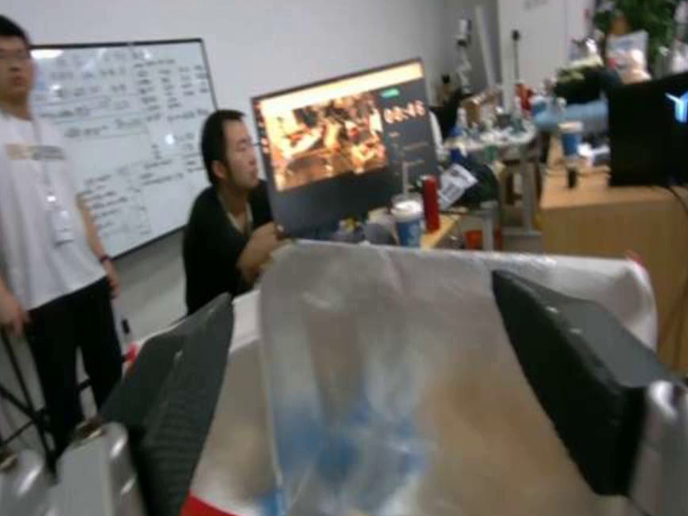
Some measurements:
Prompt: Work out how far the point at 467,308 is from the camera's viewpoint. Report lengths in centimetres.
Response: 30 centimetres.

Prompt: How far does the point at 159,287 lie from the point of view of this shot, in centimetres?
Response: 255 centimetres.

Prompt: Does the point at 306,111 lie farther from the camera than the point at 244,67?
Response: No.

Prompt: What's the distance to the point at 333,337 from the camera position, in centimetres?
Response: 37 centimetres.

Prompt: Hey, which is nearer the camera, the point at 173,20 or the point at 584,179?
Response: The point at 584,179.

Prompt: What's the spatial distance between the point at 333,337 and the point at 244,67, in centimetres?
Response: 298 centimetres.

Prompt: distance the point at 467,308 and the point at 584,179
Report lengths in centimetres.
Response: 134 centimetres.

